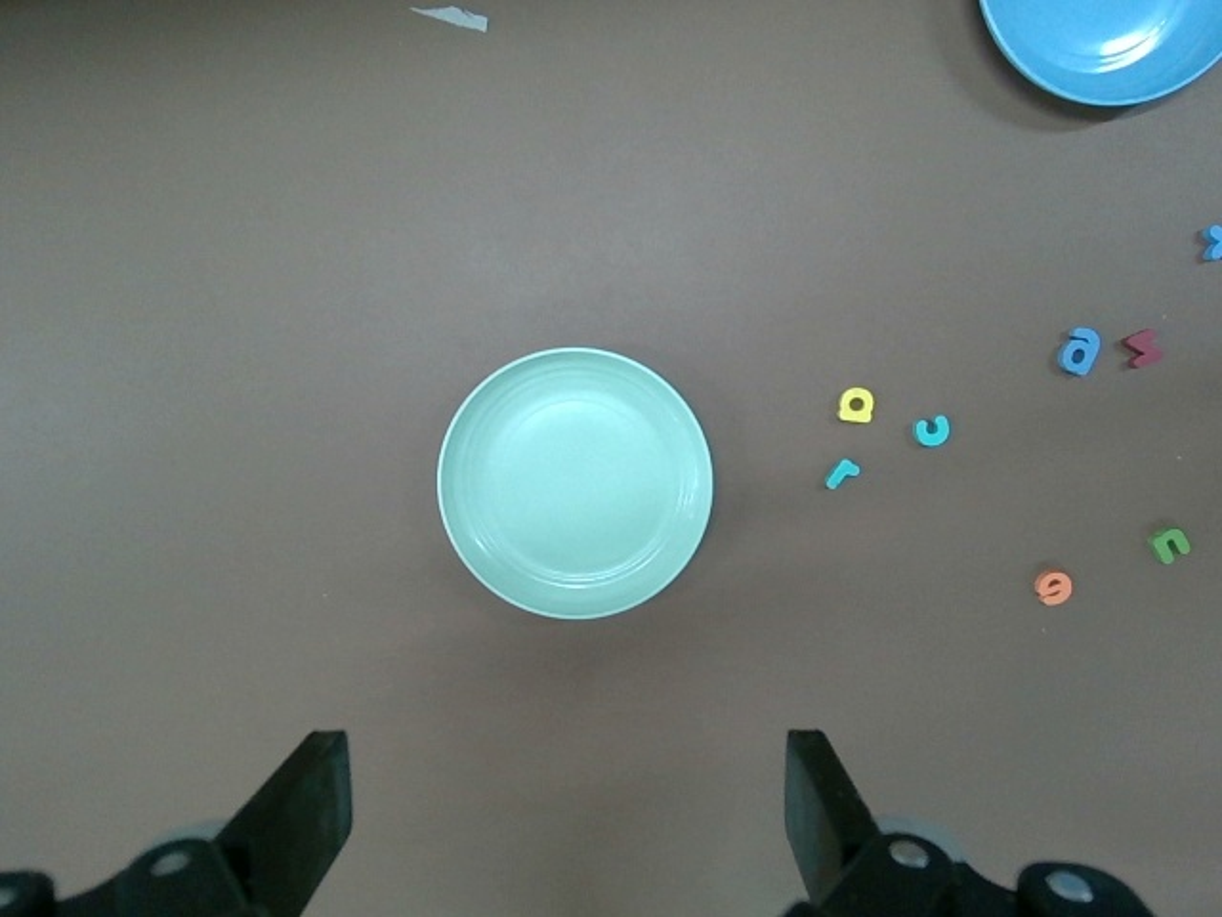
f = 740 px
Prompt: Judging by the image, how wide do you think the round pale mint-green plate @ (575, 469) is?
1: 10 centimeters
2: 5 centimeters
3: 20 centimeters
4: 39 centimeters
Response: 3

Prompt: Depth of the round pale mint-green plate @ (575, 469) from the viewer?
1: 55 centimeters
2: 104 centimeters
Response: 1

